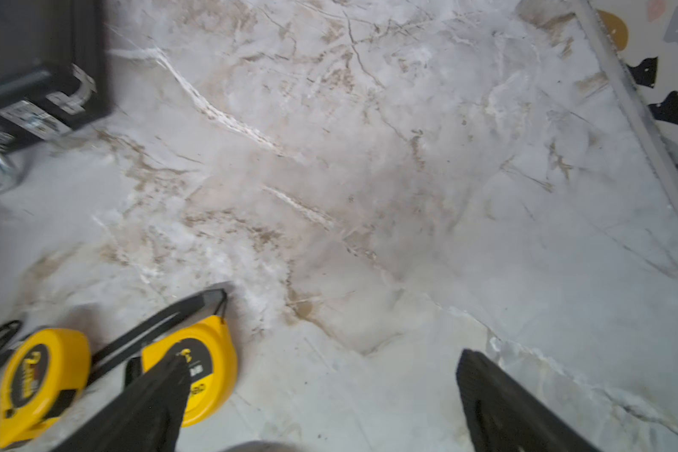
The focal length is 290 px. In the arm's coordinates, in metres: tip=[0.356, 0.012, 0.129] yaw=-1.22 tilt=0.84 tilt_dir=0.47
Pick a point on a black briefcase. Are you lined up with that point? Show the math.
Black briefcase: pixel (14, 85)
Spot straight below the gripper: (348, 344)
Gap right in the picture ~ -0.262 m
Gap up in the picture ~ 0.177 m
Picture right, in the arm's axes = (cos(yaw), sin(yaw)) = (cos(-1.22), sin(-1.22)) = (0.344, -0.939)
Picture up, in the arm's axes = (-sin(yaw), cos(yaw)) = (0.939, 0.344)
Move = gap right * picture right + gap up * picture up = -0.262 * (0.344, -0.939) + 0.177 * (0.939, 0.344) = (0.076, 0.307) m
Goal = tip + move = (0.356, 0.012) + (0.076, 0.307) = (0.432, 0.319) m
Distance to move = sqrt(0.076**2 + 0.307**2) = 0.316 m
Lined up (within 0.02 m)? 0.316 >= 0.02, so no
